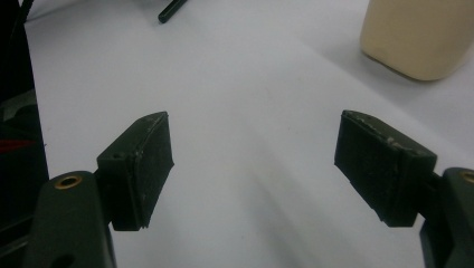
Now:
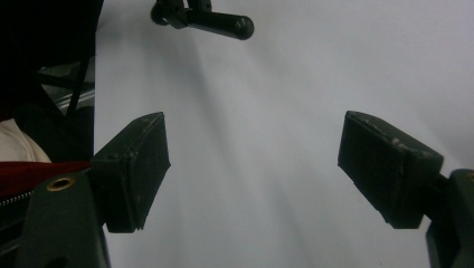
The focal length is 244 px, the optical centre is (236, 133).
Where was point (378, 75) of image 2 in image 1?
[274, 24]
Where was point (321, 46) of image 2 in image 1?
[231, 14]
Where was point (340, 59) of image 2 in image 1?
[246, 20]
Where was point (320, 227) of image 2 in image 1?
[244, 118]
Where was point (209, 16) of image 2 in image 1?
moved
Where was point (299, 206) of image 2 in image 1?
[227, 110]
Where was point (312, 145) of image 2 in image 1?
[232, 73]
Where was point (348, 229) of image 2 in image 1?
[264, 114]
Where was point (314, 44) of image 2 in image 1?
[226, 13]
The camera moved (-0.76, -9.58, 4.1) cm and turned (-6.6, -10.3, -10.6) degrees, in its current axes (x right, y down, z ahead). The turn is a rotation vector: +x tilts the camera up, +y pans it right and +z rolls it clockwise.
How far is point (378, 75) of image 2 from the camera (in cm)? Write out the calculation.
In image 1: (274, 24)
Lens distortion: small
Corrected for the turn = (274, 24) rotated by (6.6, 10.3, 10.6) degrees = (350, -4)
Parallax in y = -4 - 75 = -79 px
Pixels from centre = -4 - 133 = -137 px
Depth = (focal length * move down - pixels from centre * move ahead) / parallax = (244 * (-9.58) - (-137) * 4.1) / (-79) = (-2337.52 - (-561.7)) / (-79) = -1775.82 / (-79) = 22.5 cm
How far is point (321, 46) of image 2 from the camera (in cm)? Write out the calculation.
In image 1: (231, 14)
Lens distortion: small
Corrected for the turn = (231, 14) rotated by (6.6, 10.3, 10.6) degrees = (303, -21)
Parallax in y = -21 - 46 = -67 px
Pixels from centre = -21 - 133 = -154 px
Depth = (focal length * move down - pixels from centre * move ahead) / parallax = (244 * (-9.58) - (-154) * 4.1) / (-67) = (-2337.52 - (-631.4)) / (-67) = -1706.12 / (-67) = 25.5 cm
